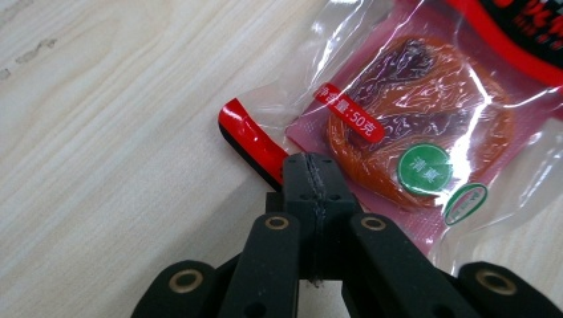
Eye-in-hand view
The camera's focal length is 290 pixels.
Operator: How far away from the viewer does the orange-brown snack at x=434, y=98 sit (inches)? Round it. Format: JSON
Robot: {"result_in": 4}
